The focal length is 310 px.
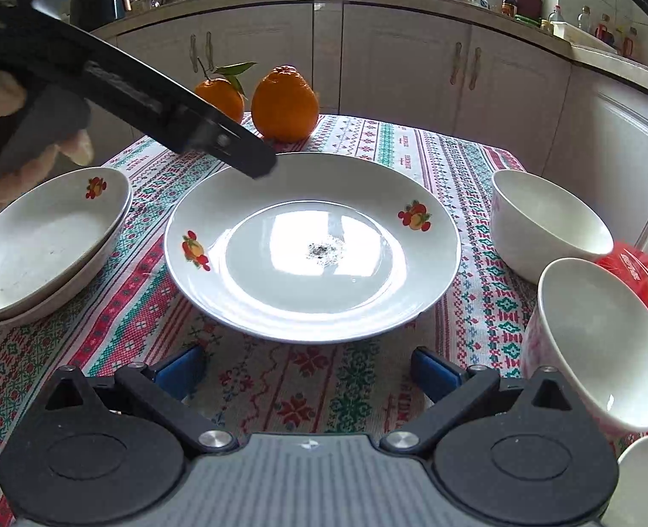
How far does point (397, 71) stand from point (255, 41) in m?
0.444

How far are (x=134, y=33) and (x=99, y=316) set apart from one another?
1.170 metres

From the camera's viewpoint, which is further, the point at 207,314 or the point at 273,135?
the point at 273,135

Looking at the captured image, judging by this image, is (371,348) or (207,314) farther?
(371,348)

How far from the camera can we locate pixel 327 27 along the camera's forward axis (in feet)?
2.447

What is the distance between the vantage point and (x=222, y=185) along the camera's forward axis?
22.3cm

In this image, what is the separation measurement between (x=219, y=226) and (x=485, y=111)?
0.972 metres

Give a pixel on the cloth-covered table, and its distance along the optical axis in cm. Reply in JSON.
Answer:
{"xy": [321, 391], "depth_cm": 14.0}

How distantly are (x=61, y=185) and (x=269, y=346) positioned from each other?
25.5 cm

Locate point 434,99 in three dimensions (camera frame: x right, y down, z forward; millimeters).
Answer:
(347, -507, 850)

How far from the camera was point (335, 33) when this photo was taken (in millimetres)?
757

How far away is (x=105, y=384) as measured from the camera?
72 mm

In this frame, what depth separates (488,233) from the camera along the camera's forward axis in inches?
9.74

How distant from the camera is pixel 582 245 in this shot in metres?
0.193

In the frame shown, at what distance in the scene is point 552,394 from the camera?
6.9 cm

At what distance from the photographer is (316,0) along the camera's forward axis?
0.689 metres

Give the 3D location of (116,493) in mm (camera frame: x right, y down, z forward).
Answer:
(-33, 37, 33)

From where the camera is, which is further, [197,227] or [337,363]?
[197,227]
